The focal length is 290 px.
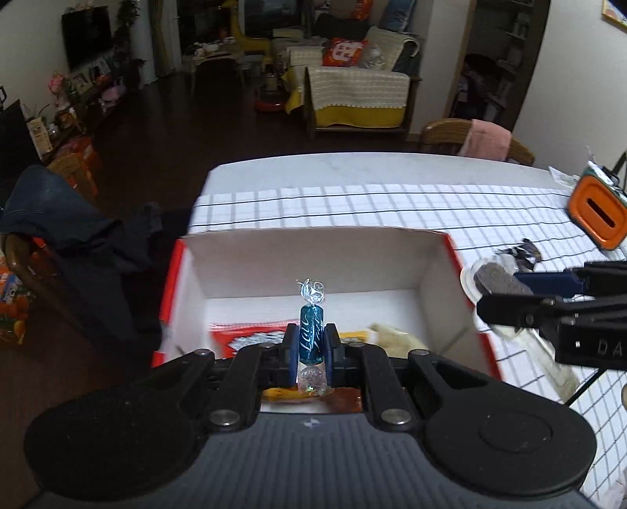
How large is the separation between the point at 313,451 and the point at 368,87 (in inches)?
80.91

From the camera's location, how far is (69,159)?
23.20 inches

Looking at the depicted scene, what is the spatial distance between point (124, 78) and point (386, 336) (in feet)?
13.391

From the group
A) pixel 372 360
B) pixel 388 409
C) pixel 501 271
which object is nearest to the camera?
pixel 388 409

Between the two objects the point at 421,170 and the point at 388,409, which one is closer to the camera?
the point at 388,409

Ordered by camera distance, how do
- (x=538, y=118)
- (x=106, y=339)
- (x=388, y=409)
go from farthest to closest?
(x=538, y=118) > (x=106, y=339) > (x=388, y=409)

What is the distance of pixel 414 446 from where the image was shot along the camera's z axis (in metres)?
0.048

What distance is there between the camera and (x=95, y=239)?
58.0cm

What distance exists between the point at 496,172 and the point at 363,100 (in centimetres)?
143.9

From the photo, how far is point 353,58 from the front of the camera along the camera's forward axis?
1.942 m

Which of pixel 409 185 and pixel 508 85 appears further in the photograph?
pixel 508 85

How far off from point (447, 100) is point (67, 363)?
2.959 metres

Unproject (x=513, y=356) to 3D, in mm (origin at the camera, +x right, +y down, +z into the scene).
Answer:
(274, 127, 312)

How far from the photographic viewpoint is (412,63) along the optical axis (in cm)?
165.9

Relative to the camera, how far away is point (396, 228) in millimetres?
289

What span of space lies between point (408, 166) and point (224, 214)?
1.260 ft

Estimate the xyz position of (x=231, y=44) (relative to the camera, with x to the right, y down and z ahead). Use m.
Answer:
(-0.946, -2.638, 2.739)

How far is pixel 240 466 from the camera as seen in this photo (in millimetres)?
44

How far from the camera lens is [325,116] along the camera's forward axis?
183.6 centimetres

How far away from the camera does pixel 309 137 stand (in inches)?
78.66

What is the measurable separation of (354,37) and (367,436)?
3226mm

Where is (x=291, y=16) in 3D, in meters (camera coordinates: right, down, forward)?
(-0.282, -3.716, 3.273)
